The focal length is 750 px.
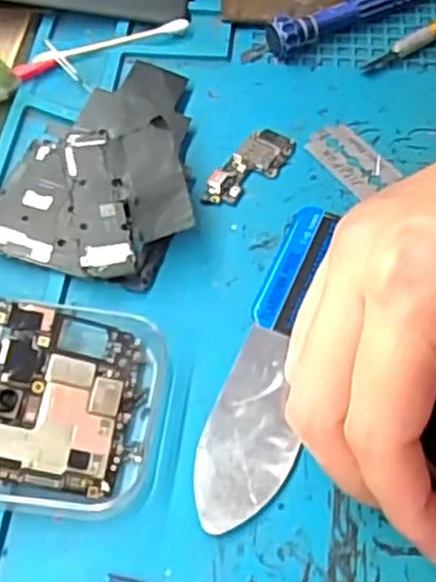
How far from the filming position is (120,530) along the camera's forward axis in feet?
0.753

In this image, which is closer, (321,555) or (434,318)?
(434,318)

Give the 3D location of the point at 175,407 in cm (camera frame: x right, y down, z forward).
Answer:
(-1.3, 3.7, 24.9)

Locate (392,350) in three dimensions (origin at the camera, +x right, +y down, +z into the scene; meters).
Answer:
(0.044, 0.015, 0.187)

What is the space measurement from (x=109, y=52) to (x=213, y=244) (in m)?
0.113

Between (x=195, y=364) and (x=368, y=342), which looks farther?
(x=195, y=364)

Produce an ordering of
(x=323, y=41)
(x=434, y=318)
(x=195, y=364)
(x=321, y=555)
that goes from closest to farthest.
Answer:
(x=434, y=318)
(x=321, y=555)
(x=195, y=364)
(x=323, y=41)

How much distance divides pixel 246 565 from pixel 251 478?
0.024m

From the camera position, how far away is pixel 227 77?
1.068 feet

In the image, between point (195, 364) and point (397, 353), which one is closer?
point (397, 353)

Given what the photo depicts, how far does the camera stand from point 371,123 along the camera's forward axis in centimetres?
30.8

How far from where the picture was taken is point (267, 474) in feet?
0.772

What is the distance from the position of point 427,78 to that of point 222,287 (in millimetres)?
141

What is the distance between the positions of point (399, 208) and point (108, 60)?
18.3cm

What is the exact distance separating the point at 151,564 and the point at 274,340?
0.079 m

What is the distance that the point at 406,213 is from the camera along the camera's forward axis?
195 mm

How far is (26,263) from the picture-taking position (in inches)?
10.83

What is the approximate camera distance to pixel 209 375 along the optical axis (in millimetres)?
254

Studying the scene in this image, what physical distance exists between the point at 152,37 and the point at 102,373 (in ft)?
0.546

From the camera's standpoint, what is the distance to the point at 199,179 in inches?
11.67

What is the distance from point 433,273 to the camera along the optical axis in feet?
0.598

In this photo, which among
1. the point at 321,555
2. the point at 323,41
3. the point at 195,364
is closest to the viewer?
the point at 321,555

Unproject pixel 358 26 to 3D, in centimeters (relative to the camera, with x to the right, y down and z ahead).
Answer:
(6.5, -12.4, 33.4)
